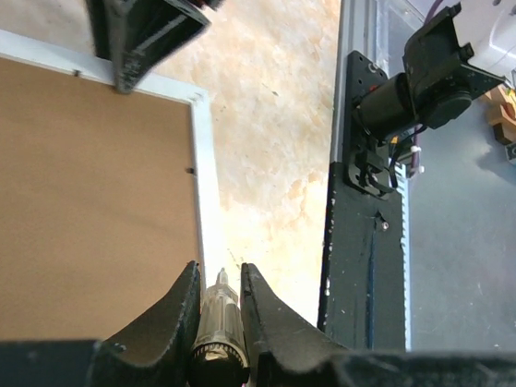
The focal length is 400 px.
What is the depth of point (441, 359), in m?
0.034
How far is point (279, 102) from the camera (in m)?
0.421
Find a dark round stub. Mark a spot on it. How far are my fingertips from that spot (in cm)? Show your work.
Where the fingertips would meet: at (222, 273), depth ≈ 14.9 cm
Dark round stub: at (217, 371), depth ≈ 9.0 cm
Forward = object depth - fingertip depth = 9.0 - 14.9 = -5.9 cm
Right of the fingertips ≈ -0.1 cm
Down from the fingertips ≈ 1.5 cm
Total distance = √(forward² + right² + down²) = √((-5.9)² + (-0.1)² + 1.5²) = 6.1 cm
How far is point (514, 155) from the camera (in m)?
0.705
